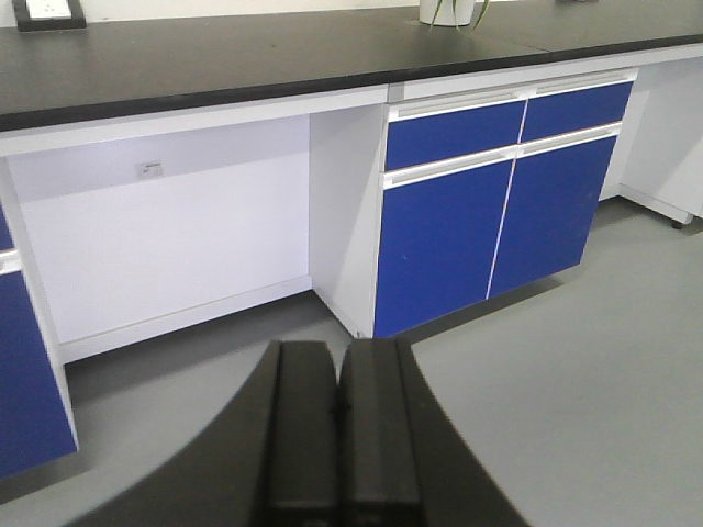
Question: The point at (241, 356) is how far from the camera? Round it.
Answer: The depth is 143 centimetres.

Question: From the camera's point of view, which is nearer: the point at (494, 76) or the point at (493, 295)?
Answer: The point at (494, 76).

Question: depth from camera for the point at (55, 440)
Round it.
Answer: It's 103 centimetres away.

Question: How far from the camera would you say the point at (408, 250) is? Round it.
Answer: The point at (408, 250) sits about 126 centimetres away.

Question: Could you tell me how far apart the point at (408, 250) and the point at (532, 238) really are? Round it.
Answer: I'd say 44 centimetres.

